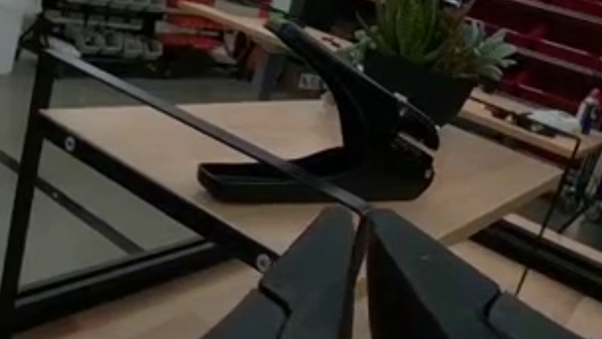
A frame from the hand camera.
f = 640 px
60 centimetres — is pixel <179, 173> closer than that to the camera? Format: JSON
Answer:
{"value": true}
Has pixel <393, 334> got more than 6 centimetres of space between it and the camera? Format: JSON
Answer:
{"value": true}
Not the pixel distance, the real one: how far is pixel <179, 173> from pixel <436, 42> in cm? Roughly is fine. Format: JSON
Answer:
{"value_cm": 29}
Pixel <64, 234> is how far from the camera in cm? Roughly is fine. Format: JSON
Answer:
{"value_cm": 181}
